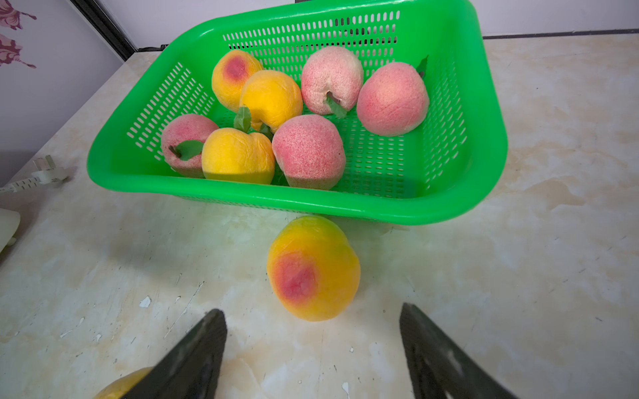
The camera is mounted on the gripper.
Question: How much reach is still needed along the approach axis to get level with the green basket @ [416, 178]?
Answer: 0.167 metres more.

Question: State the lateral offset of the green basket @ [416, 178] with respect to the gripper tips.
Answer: 0.113 metres right or so.

